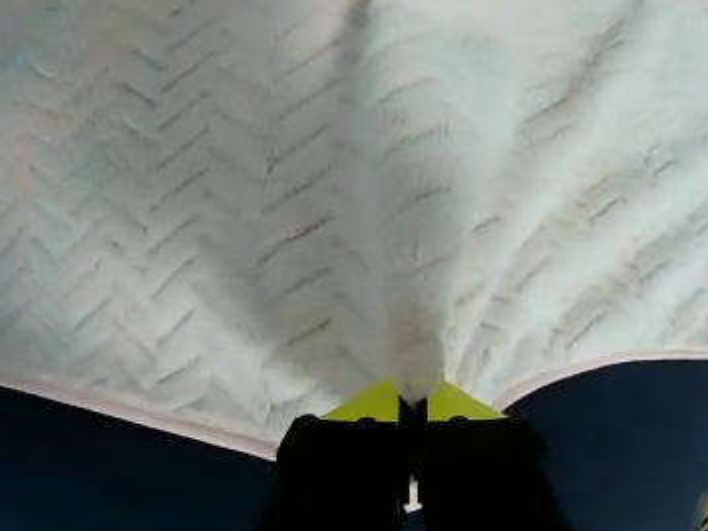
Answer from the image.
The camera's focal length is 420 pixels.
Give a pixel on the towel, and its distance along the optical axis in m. (309, 100), 0.153 meters
